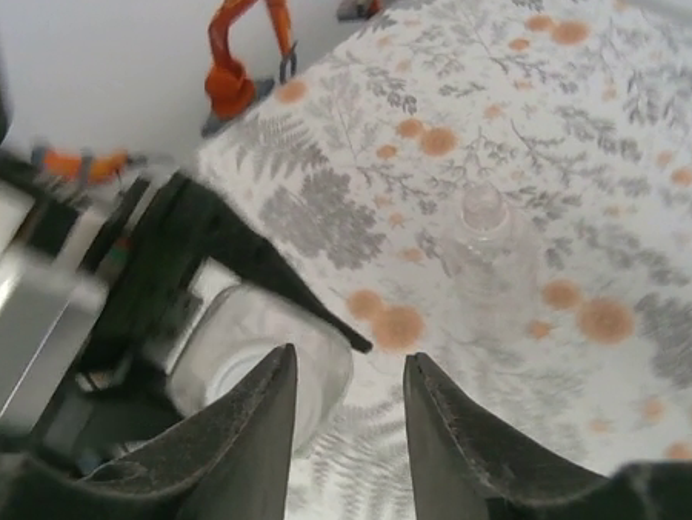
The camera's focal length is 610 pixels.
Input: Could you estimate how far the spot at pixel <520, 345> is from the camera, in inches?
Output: 19.5 in
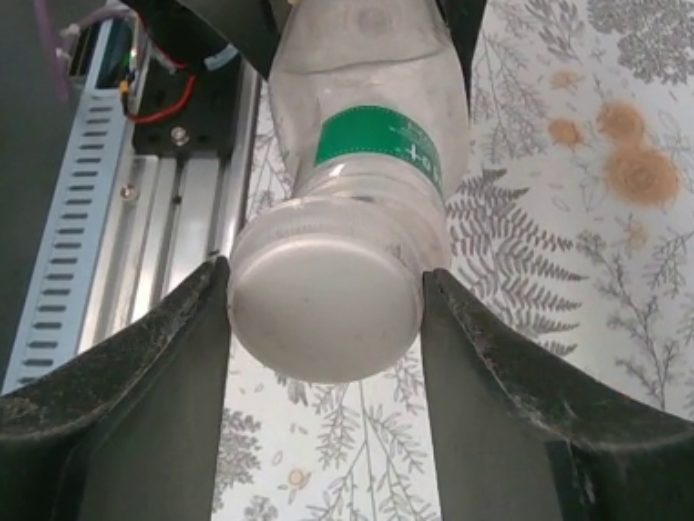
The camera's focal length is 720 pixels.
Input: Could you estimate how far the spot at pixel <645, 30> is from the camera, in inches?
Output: 20.0 in
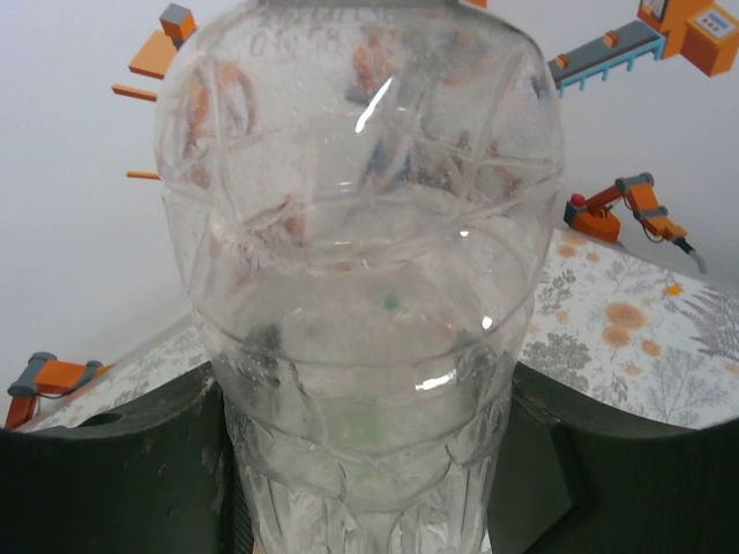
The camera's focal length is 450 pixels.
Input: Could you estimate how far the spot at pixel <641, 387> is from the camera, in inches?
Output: 19.5 in
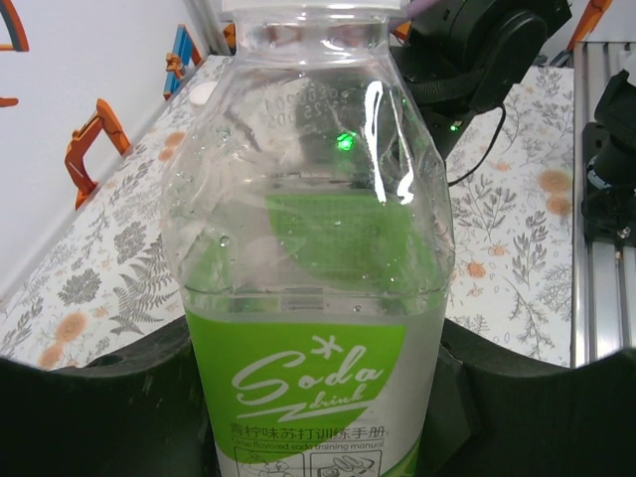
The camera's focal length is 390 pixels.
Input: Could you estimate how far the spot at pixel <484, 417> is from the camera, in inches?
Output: 2.5 in
